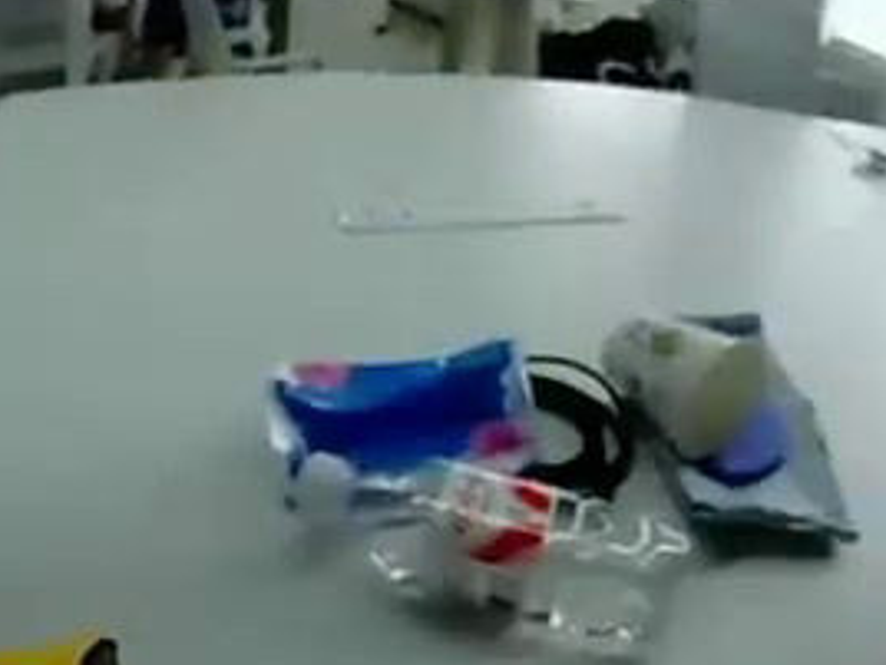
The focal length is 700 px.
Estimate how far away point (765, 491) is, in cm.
39.1
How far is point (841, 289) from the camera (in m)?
0.671
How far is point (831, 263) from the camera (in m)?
0.730
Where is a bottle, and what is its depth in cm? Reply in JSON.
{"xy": [537, 557], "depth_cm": 27.7}
